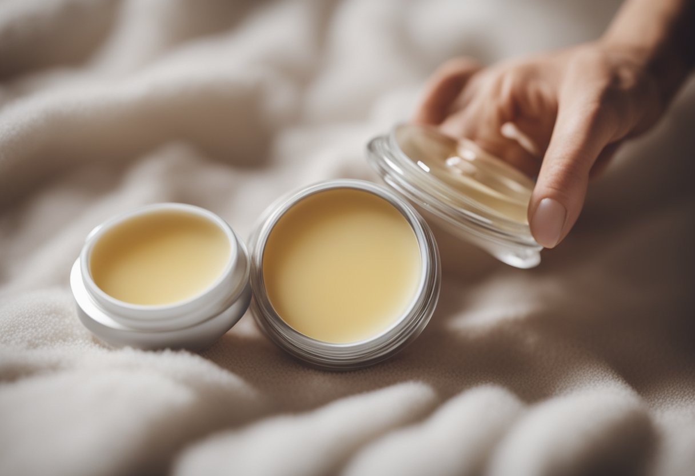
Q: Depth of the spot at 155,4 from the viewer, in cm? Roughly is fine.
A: Approx. 42 centimetres
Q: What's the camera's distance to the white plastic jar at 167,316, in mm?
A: Approx. 259 millimetres
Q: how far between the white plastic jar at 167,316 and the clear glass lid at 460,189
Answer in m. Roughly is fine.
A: Approx. 0.12 metres
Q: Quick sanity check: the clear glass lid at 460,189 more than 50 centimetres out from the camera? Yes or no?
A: No
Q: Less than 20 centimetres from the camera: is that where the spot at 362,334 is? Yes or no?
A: No
